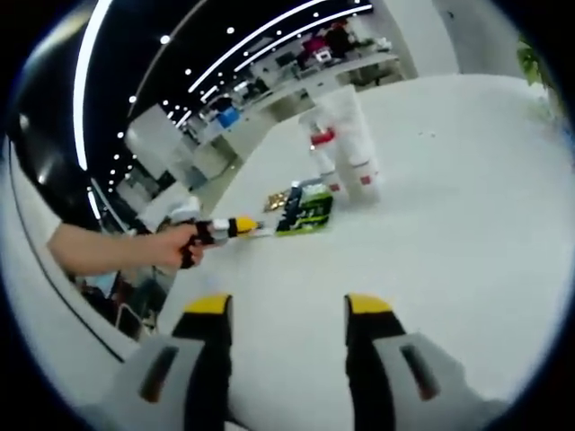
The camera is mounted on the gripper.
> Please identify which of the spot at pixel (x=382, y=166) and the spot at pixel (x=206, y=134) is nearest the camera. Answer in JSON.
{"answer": "spot at pixel (x=382, y=166)"}
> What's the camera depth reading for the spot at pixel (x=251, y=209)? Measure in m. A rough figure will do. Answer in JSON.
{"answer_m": 0.5}
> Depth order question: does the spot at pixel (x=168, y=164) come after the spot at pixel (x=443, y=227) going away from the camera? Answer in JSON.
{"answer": true}
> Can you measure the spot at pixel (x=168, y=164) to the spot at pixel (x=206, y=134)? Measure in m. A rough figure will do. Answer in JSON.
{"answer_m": 1.5}
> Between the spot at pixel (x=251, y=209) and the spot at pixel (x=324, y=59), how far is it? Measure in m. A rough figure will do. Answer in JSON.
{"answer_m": 4.8}
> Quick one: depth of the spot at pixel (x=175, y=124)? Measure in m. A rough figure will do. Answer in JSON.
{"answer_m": 3.8}
